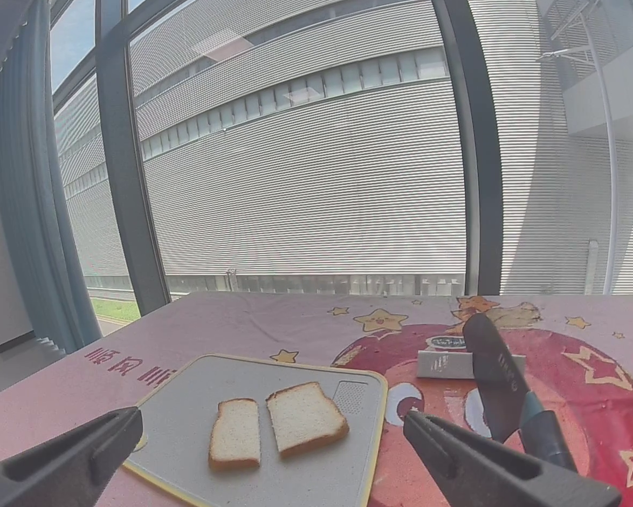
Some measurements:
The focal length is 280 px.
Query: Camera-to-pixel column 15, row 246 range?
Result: Around 1635 mm.
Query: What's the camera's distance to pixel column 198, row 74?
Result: About 1008 mm from the camera.
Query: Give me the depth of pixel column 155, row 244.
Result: Looks like 1309 mm.
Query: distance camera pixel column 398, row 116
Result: Close to 820 mm.
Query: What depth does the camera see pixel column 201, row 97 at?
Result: Close to 1028 mm.
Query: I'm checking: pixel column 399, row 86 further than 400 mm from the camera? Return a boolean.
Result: true
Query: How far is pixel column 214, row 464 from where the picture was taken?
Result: Looks like 172 mm.
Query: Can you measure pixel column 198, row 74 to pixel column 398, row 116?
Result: Looks like 823 mm.
